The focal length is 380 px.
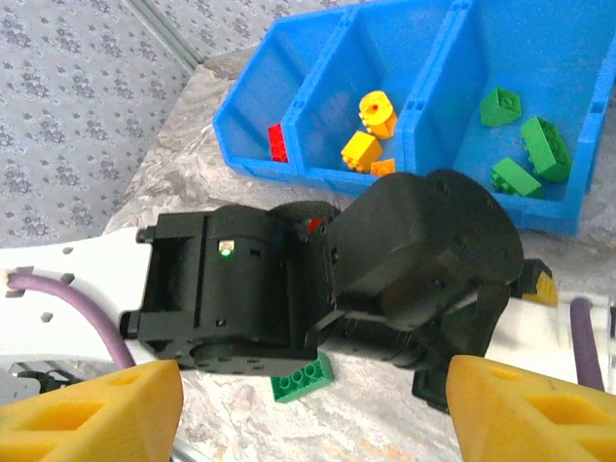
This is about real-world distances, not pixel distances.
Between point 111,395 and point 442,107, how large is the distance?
1.297ft

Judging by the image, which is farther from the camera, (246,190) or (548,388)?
(246,190)

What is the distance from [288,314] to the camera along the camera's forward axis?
0.615 feet

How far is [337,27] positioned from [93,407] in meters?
0.527

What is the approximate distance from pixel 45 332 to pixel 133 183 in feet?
2.352

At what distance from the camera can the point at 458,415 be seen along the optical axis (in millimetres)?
87

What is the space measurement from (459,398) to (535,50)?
478 millimetres

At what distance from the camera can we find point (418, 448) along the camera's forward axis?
0.333m

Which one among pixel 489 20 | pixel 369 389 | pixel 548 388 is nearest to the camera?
pixel 548 388

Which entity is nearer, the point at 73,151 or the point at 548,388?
the point at 548,388

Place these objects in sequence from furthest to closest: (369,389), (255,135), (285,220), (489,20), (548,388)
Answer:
(255,135) → (489,20) → (369,389) → (285,220) → (548,388)

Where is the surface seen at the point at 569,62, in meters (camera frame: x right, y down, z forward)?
(0.295, -0.189, 0.422)

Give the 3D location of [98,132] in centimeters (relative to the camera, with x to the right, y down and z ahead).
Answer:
(-45.1, -21.3, 81.8)

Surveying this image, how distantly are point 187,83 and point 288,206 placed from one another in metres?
0.827

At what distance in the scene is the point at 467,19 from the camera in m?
0.393

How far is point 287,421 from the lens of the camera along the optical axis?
405 mm

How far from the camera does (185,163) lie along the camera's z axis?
0.750m

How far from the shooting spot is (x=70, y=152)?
0.776 metres

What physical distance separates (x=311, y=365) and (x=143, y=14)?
869 mm

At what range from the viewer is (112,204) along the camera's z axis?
850 mm

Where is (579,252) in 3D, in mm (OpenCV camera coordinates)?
(246, 20, 339)

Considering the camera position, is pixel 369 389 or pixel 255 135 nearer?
pixel 369 389

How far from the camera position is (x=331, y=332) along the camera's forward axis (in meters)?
0.198
